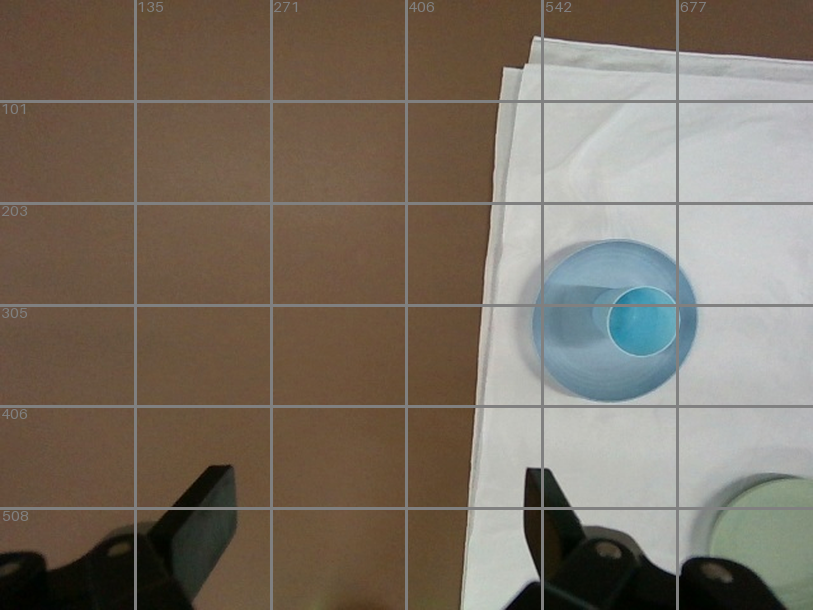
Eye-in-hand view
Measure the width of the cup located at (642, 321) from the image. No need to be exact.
~0.09 m
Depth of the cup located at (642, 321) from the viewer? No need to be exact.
~0.57 m
